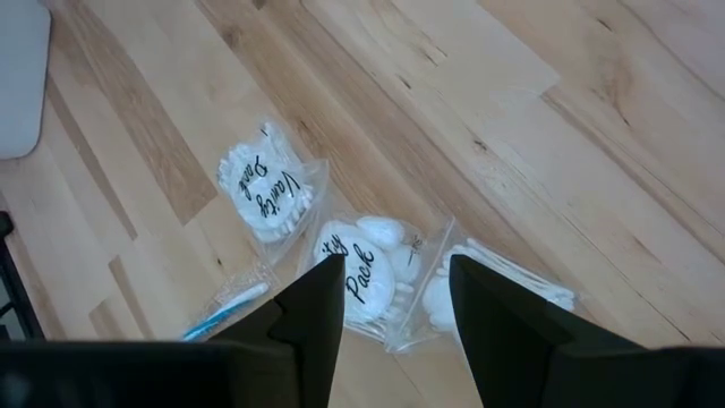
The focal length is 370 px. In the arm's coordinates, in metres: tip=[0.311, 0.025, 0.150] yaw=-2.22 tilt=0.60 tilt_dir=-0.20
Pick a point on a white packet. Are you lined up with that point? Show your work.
White packet: pixel (428, 321)
Where the gripper would land if lowered vertically: (443, 269)
Offset right in the image ≈ -0.010 m
Offset up in the image ≈ -0.034 m
Image right, in the arm's axes = (cos(yaw), sin(yaw)) = (cos(-2.22), sin(-2.22)) = (-0.605, -0.797)
Image up, in the arm's axes = (-sin(yaw), cos(yaw)) = (0.797, -0.605)
Move = offset right × image right + offset up × image up = -0.010 × (-0.605, -0.797) + (-0.034) × (0.797, -0.605) = (-0.021, 0.029) m
Target = tip + move = (0.311, 0.025) + (-0.021, 0.029) = (0.290, 0.054) m
Distance to move = √((-0.021)² + 0.029²) = 0.036 m
Lined up (within 0.02 m)? 0.036 ≥ 0.02, so no
